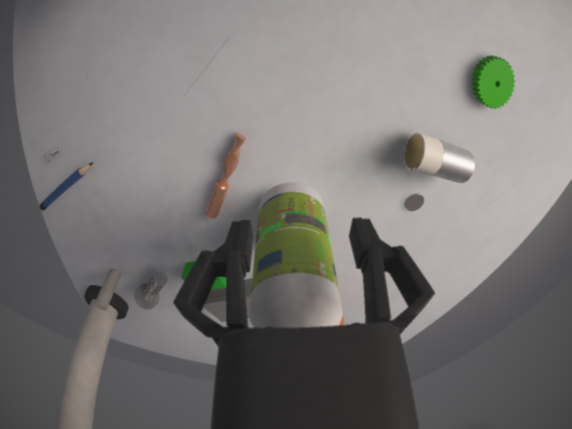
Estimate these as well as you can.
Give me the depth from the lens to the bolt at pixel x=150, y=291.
0.313 meters
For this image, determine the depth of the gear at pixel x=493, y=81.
0.154 meters
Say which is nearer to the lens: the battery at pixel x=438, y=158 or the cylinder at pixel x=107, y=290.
The battery
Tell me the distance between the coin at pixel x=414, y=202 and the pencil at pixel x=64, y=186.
0.385 meters
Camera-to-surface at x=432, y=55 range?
0.157 meters
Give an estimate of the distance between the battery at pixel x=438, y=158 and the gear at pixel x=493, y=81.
0.094 meters
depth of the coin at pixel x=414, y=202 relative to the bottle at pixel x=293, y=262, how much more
0.085 meters
